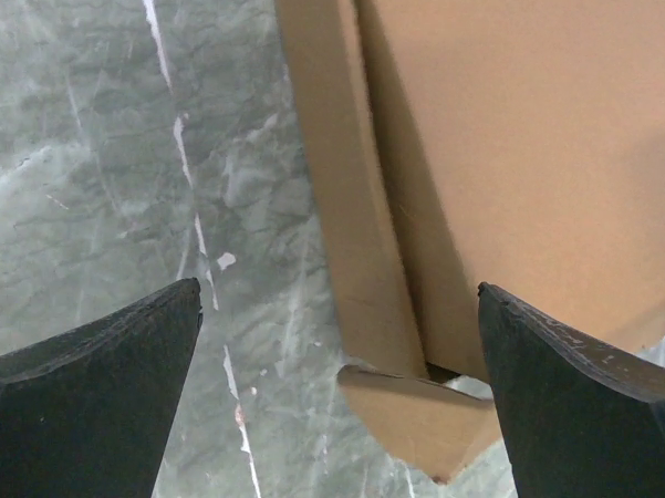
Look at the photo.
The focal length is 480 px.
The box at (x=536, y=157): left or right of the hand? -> right
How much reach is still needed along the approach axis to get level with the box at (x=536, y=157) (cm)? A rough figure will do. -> around 7 cm
